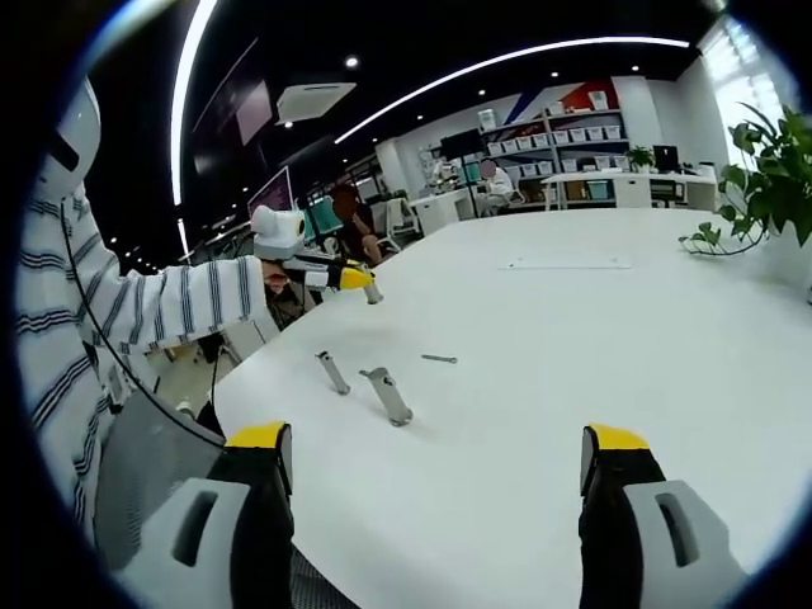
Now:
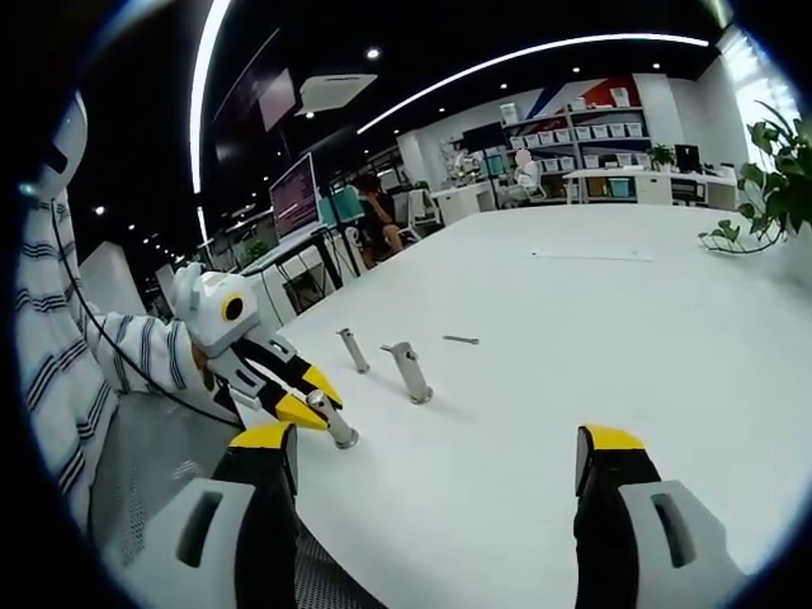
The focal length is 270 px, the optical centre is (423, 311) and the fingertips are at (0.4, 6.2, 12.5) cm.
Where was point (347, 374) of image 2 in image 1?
[326, 396]
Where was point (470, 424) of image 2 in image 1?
[451, 445]
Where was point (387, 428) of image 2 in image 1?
[368, 452]
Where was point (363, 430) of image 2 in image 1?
[344, 455]
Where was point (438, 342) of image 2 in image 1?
[416, 362]
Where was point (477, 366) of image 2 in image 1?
[457, 384]
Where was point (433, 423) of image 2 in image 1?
[414, 445]
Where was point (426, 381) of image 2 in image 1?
[406, 403]
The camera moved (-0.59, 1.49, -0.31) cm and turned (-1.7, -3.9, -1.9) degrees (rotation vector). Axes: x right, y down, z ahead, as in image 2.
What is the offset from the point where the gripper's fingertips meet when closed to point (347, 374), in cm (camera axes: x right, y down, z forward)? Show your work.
Match in image 1: (326, 396)
Lens distortion: small
Without the rotation = (326, 396) rotated by (1.7, 3.9, 1.9) degrees = (344, 383)
Parallax in y = 383 − 374 = 9 px, too small to triangulate
Estimated depth ≈ 34.8 cm
Right of the camera ≈ -10.4 cm
Down from the camera ≈ 8.7 cm
Offset = (right, down, depth) − fingertips = (-10.4, 8.7, 34.8) − (0.4, 6.2, 12.5) = (-10.8, 2.5, 22.3) cm
Between the fingers? no
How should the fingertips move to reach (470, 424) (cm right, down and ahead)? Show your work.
Match in image 1: (451, 445)
Lens distortion: too large to triangulate
Estimated depth ≈ 22.2 cm
Right of the camera ≈ 4.1 cm
Down from the camera ≈ 10.1 cm
Offset = (right, down, depth) − fingertips = (4.1, 10.1, 22.2) − (0.4, 6.2, 12.5) = (3.7, 3.9, 9.7) cm
Between the fingers? no
